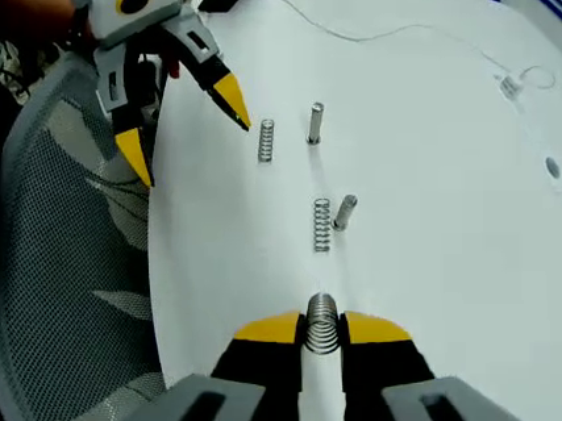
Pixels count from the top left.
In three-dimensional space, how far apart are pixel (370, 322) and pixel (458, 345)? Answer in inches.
8.3 in

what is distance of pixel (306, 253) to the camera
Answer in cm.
26.5 cm

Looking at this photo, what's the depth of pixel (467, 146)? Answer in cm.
30.6 cm

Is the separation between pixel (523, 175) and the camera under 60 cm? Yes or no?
yes

